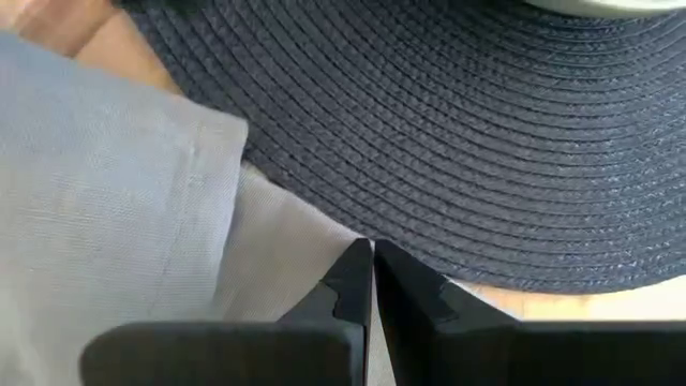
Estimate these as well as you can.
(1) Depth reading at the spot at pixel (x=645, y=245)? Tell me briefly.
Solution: It's about 14.4cm away.
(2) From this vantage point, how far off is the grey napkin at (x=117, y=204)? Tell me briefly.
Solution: Estimated at 10.2cm.
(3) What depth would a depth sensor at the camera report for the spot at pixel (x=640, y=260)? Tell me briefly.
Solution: Looks like 14.4cm.
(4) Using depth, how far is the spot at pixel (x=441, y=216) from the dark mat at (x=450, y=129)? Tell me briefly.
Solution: 3.3cm
